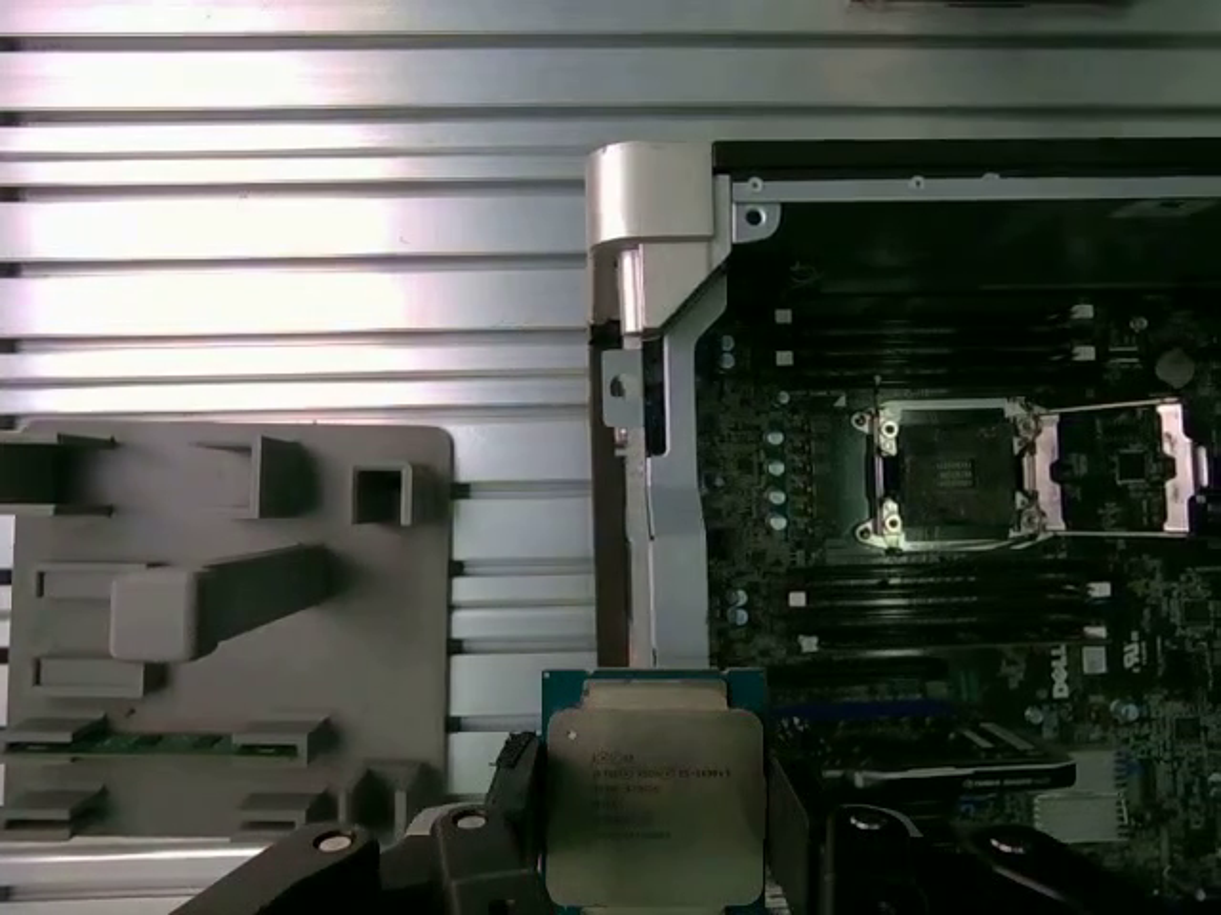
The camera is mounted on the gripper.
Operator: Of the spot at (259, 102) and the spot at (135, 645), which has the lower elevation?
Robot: It's the spot at (259, 102).
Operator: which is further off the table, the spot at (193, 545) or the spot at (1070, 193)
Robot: The spot at (1070, 193) is higher.
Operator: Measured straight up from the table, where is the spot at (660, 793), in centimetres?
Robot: Its height is 23.7 centimeters.
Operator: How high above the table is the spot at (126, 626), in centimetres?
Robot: It's 14.3 centimeters up.
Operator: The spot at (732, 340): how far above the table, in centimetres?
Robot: It's 2.2 centimeters up.
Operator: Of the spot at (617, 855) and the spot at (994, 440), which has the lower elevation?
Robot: The spot at (994, 440) is lower.
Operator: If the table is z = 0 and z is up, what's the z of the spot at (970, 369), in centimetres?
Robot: It's 1.6 centimeters up.
